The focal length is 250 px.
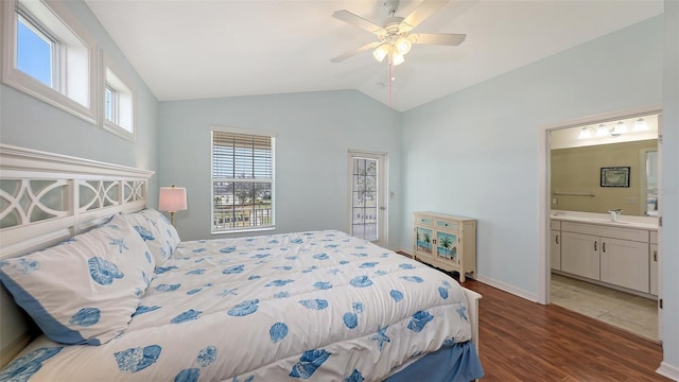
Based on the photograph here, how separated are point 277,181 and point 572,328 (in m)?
3.70

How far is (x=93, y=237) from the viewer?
126 cm

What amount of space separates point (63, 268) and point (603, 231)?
4813 millimetres

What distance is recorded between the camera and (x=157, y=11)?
1743 millimetres

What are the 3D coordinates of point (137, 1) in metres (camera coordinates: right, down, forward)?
(-1.32, -1.24, 1.64)

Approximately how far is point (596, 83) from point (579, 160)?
1916 millimetres

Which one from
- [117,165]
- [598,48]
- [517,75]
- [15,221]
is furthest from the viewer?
[517,75]

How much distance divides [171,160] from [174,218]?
74 cm

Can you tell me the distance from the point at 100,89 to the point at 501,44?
142 inches

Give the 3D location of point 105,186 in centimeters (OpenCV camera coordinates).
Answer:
(-169, -3, 180)

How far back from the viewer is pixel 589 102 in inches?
95.2

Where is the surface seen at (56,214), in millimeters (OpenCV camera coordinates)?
(-1414, 119, 1249)

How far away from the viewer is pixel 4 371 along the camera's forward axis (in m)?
0.82

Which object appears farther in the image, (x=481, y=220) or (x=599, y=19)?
(x=481, y=220)

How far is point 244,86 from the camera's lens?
324 centimetres

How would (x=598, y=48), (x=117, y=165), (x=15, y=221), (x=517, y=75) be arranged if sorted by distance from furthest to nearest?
(x=517, y=75) > (x=598, y=48) > (x=117, y=165) > (x=15, y=221)

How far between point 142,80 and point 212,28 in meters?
1.26

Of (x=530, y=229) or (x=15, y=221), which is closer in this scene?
(x=15, y=221)

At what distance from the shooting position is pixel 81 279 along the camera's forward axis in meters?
1.00

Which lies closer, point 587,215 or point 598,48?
point 598,48

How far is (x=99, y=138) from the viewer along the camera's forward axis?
176cm

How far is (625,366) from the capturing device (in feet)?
5.90

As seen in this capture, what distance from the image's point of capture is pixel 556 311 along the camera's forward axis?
2.58 metres
